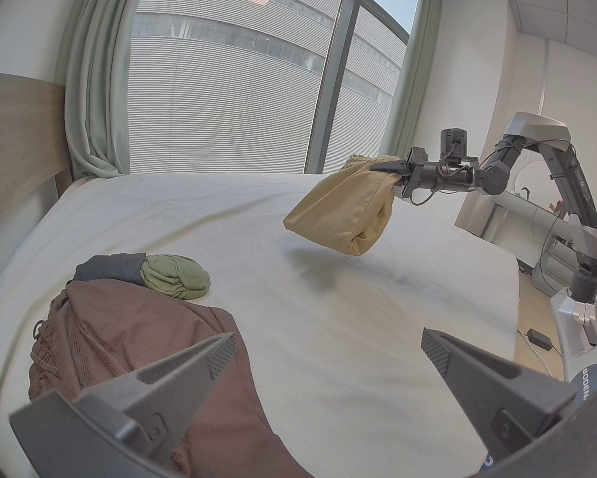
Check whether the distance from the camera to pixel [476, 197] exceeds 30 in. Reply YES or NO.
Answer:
YES
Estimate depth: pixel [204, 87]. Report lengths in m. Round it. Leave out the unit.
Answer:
0.94
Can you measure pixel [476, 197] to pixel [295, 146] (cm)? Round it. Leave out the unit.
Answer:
206
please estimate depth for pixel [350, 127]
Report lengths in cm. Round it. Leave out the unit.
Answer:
153
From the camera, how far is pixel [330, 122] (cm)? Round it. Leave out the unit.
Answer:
139
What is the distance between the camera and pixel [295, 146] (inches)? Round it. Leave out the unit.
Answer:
58
